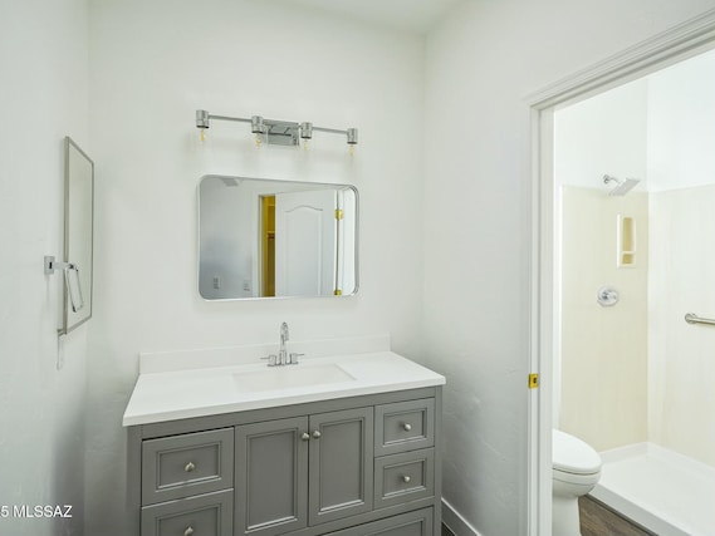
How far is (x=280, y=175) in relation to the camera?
6.91ft

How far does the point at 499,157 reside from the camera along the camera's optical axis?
5.87ft

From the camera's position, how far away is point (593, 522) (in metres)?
2.21

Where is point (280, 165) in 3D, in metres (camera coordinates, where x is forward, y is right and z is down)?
(2.11, -0.39, -0.53)

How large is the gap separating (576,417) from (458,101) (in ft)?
7.05

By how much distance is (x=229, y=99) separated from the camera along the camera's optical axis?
6.62 feet

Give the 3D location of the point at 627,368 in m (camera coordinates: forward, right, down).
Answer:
(2.81, 1.87, 0.70)

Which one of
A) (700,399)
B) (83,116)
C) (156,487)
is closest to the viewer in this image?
(156,487)

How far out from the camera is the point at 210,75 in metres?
1.99

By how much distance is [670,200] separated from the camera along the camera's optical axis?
9.00ft

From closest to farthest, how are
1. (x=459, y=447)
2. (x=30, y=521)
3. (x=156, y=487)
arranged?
(x=30, y=521) < (x=156, y=487) < (x=459, y=447)

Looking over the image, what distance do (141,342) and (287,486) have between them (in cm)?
94

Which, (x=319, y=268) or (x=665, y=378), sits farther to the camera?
(x=665, y=378)

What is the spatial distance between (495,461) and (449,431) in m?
0.37

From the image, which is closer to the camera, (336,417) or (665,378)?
(336,417)

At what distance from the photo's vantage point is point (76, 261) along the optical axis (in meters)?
1.54

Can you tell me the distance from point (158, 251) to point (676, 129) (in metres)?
3.26

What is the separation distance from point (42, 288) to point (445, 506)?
2.08 m

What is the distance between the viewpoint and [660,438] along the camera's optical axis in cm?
282

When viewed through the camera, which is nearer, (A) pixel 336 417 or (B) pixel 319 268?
(A) pixel 336 417

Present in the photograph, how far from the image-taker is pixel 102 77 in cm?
184

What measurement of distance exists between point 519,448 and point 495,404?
0.65 ft

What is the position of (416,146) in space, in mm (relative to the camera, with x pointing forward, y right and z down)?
(2395, 346, -713)
